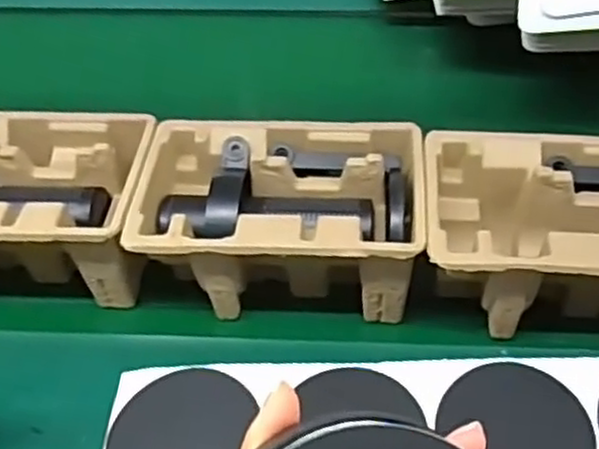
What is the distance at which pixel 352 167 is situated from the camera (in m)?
0.609

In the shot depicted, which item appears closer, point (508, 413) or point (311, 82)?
point (508, 413)

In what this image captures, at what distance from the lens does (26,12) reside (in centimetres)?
114.3

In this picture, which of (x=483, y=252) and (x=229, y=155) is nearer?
(x=483, y=252)

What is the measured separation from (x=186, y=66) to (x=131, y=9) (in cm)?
11.9

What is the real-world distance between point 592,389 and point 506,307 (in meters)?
0.109

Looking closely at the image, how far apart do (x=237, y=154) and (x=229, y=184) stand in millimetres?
50

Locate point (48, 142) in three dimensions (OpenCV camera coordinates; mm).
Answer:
(-221, -72, 662)

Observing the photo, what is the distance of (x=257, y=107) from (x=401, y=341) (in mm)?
679

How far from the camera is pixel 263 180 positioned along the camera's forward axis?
61.6cm

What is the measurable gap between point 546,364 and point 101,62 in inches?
35.78

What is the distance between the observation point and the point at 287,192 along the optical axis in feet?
2.037

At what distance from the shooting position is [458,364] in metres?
0.482

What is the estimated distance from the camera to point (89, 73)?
1.188 m

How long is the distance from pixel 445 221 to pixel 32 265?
0.355 metres

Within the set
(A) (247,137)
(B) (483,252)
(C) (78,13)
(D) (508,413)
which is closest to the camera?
(D) (508,413)

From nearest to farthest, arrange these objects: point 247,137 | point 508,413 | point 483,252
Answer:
1. point 508,413
2. point 483,252
3. point 247,137

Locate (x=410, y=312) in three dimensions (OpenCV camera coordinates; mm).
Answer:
(94, 74, 623)

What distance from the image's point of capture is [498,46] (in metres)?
0.860

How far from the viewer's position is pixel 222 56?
3.845ft

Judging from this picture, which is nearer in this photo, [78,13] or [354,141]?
[354,141]

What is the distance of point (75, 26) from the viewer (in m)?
1.142

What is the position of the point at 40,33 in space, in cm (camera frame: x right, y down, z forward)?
(-40.1, -29.7, 116.3)
